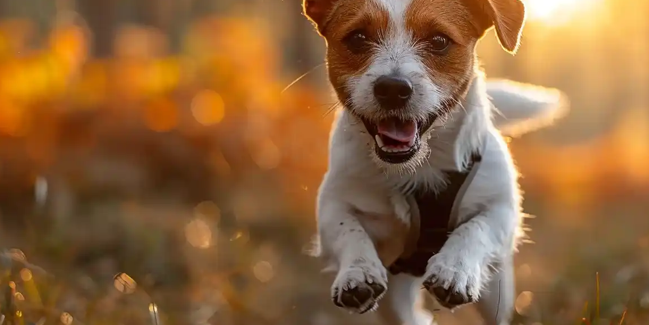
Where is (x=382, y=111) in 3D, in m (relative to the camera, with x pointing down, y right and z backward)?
(-0.20, 0.22, -2.83)

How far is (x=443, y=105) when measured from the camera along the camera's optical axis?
9.86 feet

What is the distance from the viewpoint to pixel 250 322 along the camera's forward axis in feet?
15.1

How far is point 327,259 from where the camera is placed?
10.1 feet

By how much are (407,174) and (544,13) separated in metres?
4.48

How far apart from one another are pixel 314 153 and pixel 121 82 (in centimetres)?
276

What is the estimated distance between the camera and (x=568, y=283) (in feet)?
17.6

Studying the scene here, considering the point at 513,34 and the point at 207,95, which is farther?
the point at 207,95

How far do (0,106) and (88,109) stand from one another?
2.45m

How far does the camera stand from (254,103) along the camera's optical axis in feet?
30.0

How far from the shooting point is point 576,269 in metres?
5.80

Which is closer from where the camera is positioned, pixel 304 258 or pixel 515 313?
pixel 515 313

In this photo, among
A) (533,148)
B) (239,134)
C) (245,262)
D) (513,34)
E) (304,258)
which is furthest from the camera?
(533,148)

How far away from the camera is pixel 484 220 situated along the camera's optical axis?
2999 mm

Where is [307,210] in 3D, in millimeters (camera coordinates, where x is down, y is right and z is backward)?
(533, -194, -8228)

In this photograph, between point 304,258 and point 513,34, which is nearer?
point 513,34

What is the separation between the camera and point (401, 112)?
2829 millimetres

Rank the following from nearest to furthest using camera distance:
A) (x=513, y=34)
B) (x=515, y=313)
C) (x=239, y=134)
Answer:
(x=513, y=34)
(x=515, y=313)
(x=239, y=134)

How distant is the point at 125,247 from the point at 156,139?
2.96m

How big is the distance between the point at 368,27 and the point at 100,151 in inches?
242

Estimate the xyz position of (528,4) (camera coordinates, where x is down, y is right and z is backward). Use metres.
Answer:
(-0.68, 0.88, -3.26)

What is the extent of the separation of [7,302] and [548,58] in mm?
52217

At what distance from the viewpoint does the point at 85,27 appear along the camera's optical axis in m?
12.3
